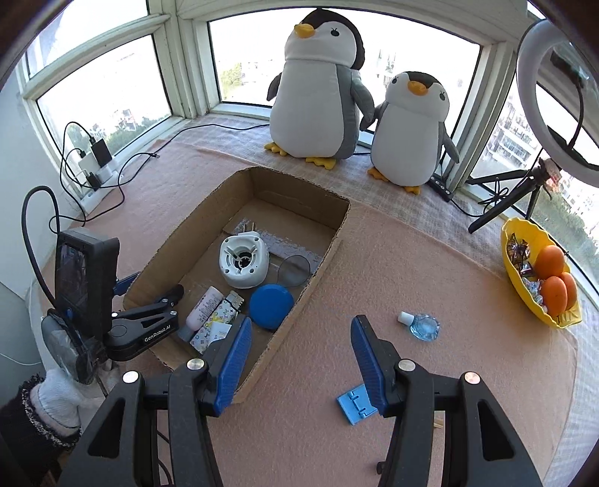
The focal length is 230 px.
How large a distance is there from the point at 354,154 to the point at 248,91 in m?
0.359

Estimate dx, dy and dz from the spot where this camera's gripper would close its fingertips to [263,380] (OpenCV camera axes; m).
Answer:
(-0.041, 0.092, 0.093)

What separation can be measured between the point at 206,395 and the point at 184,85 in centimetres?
73.2

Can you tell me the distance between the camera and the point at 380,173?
386mm

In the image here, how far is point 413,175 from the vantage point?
0.343 m

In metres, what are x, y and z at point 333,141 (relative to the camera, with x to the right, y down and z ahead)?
(0.058, -0.208, 0.365)

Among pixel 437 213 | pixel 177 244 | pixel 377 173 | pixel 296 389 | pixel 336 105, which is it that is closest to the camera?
pixel 296 389

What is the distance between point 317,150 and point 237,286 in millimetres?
287

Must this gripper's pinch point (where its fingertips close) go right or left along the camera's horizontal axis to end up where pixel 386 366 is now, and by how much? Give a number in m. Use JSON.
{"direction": "right", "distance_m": 0.031}

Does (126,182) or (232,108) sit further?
(232,108)

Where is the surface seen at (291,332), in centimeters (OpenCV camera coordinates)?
(-1.0, 8.1, 25.1)

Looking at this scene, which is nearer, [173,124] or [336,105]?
[336,105]

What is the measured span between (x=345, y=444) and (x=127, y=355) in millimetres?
229

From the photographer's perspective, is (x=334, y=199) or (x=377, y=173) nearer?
(x=334, y=199)

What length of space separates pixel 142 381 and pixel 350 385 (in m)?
0.214

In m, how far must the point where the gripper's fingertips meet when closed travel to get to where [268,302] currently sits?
0.117

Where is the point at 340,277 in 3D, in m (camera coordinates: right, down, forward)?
(0.050, 0.022, 0.286)

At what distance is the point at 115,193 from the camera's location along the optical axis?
0.387 metres

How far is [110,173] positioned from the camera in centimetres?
38.0

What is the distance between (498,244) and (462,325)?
21.1 centimetres

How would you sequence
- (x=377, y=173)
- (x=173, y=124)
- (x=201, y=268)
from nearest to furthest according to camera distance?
(x=201, y=268), (x=377, y=173), (x=173, y=124)

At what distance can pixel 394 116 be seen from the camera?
0.290 meters

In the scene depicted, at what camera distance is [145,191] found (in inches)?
15.03

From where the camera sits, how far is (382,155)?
346 mm

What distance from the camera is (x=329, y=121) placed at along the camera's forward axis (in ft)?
1.110

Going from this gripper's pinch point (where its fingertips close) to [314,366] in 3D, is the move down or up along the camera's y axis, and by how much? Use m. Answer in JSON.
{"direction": "down", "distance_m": 0.078}

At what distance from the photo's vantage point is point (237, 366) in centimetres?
8.7
